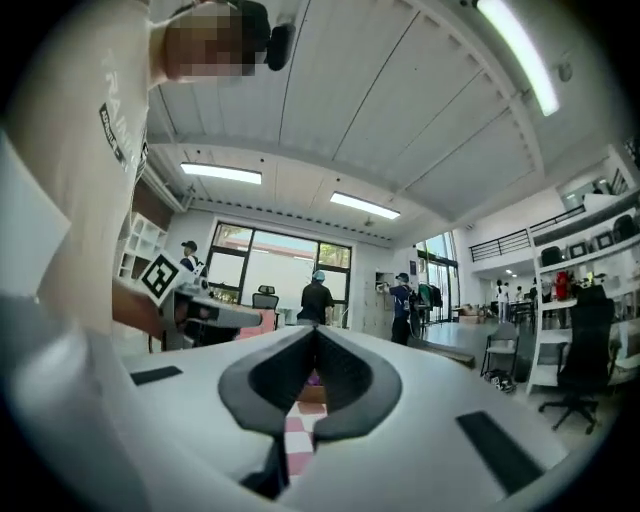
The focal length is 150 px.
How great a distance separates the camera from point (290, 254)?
3653 mm

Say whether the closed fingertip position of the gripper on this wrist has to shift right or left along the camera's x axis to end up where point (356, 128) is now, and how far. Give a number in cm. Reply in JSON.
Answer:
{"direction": "right", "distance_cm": 43.2}

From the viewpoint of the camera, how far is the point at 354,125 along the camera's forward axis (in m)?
1.33

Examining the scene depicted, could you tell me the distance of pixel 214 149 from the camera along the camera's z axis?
1492mm

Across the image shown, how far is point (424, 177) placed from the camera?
72.19 inches

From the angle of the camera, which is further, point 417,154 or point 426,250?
point 426,250

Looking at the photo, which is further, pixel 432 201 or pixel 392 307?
pixel 392 307

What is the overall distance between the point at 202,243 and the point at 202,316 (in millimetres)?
3719

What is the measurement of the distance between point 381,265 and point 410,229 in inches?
48.82

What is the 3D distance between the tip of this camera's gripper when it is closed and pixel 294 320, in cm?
354.1

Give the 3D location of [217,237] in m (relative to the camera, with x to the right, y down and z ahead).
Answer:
(-2.432, -0.366, 3.253)

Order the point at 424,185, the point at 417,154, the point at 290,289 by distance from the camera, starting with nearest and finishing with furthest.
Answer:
1. the point at 417,154
2. the point at 424,185
3. the point at 290,289

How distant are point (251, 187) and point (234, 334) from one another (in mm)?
2911

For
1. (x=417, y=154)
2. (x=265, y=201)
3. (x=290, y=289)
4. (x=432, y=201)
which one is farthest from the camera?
(x=290, y=289)

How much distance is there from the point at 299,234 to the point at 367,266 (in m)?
1.96

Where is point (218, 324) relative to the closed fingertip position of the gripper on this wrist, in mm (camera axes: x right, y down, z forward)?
(-132, 48, 71)

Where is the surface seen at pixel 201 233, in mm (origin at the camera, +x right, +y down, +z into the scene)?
(-2693, -442, 2971)

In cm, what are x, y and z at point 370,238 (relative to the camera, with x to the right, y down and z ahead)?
(143.4, -38.7, 399.5)

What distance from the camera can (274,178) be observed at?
7.515 feet

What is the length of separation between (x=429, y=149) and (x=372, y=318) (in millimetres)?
3213

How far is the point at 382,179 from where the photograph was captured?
2.03m

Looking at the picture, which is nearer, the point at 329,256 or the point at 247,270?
the point at 247,270

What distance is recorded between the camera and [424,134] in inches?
48.40

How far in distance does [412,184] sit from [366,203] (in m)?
0.85

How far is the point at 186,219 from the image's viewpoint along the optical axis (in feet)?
9.48

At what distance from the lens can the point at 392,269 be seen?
13.415 feet

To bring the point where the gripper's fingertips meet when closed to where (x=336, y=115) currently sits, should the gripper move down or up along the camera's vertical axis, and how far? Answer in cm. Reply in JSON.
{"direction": "up", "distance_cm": 148.7}
